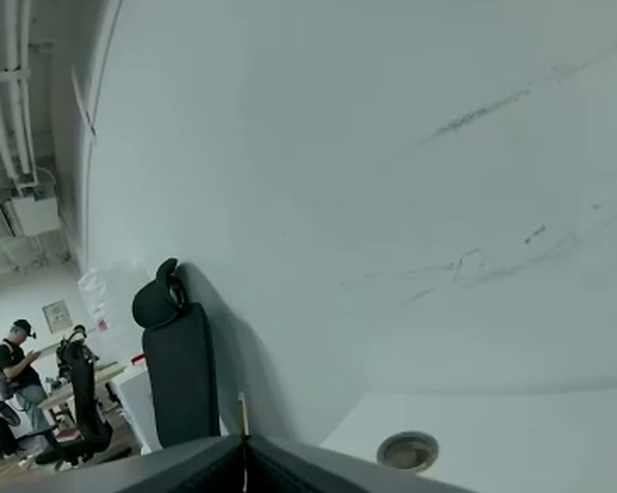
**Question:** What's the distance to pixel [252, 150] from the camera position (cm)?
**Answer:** about 46.1 centimetres

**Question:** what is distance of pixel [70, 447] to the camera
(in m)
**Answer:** about 0.909 metres

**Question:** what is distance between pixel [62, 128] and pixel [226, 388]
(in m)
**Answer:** about 2.859 metres

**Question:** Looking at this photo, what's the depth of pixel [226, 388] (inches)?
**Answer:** about 28.7 inches

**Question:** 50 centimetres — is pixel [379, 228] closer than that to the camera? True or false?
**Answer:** true

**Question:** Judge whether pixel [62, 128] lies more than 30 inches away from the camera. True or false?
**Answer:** true

